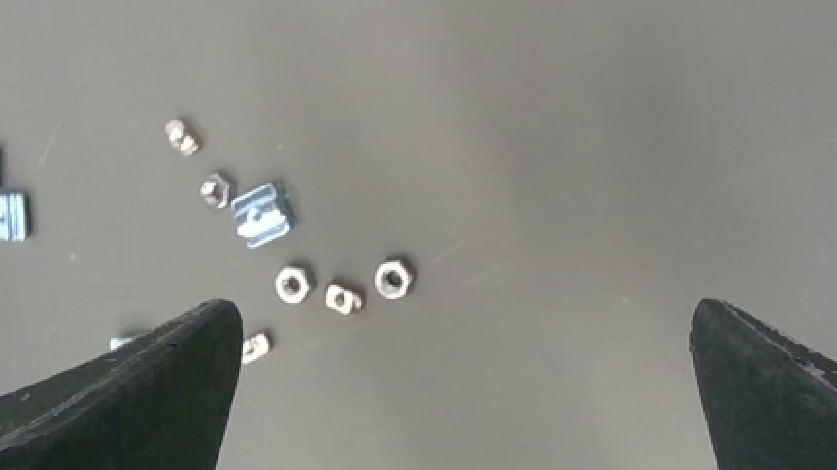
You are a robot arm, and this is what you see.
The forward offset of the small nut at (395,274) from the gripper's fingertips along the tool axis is 0.082 m.
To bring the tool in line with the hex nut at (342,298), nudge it left.
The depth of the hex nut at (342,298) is 0.286 m.
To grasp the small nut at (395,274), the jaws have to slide left.
